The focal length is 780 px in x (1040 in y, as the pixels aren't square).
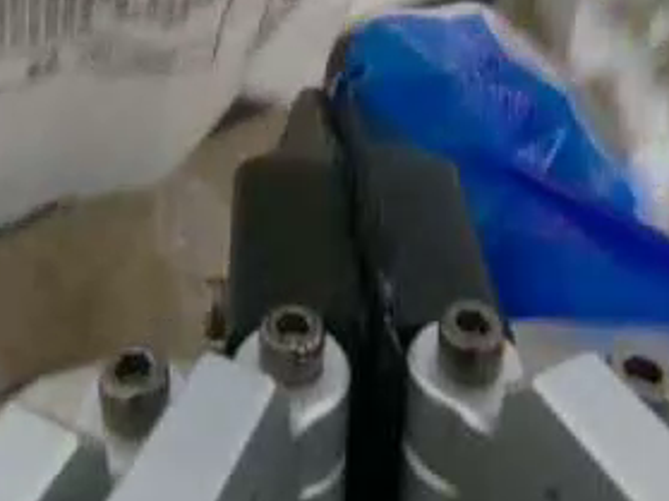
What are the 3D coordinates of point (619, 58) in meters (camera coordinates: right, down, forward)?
(0.293, -0.151, 0.820)

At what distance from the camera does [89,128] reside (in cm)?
35.5

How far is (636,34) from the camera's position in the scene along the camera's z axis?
83.9 cm

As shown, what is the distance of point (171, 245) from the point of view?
1.815ft

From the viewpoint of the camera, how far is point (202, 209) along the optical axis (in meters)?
0.577

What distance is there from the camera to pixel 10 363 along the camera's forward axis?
1.560 feet

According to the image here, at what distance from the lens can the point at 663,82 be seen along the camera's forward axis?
0.838 meters

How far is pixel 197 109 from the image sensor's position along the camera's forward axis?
15.43 inches

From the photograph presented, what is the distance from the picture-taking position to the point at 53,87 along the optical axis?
12.77 inches

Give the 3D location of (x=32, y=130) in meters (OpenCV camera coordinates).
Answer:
(-0.136, -0.040, 0.335)

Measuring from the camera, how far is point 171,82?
364 millimetres

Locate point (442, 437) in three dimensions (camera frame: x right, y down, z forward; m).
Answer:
(0.012, 0.016, 0.094)
